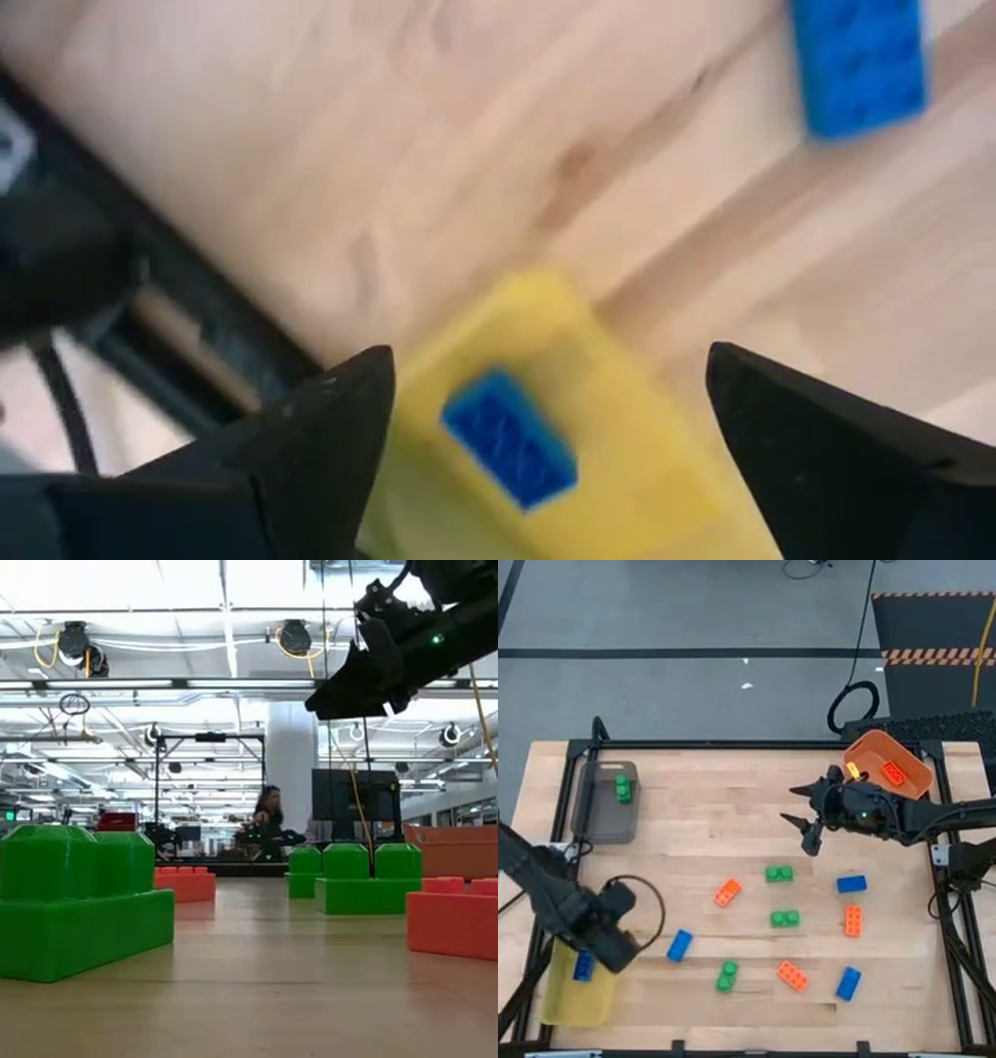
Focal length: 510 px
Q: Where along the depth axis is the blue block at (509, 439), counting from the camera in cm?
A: 23.3 centimetres
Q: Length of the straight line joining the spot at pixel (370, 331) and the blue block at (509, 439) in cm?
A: 8.4 centimetres
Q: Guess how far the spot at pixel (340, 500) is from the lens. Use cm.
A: 8.1 centimetres
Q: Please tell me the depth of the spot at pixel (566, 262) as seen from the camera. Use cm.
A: 22.7 centimetres
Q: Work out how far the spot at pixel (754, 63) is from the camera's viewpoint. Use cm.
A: 19.3 centimetres
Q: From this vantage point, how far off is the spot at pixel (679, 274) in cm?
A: 22.5 centimetres
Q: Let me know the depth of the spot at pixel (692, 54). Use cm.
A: 19.3 centimetres
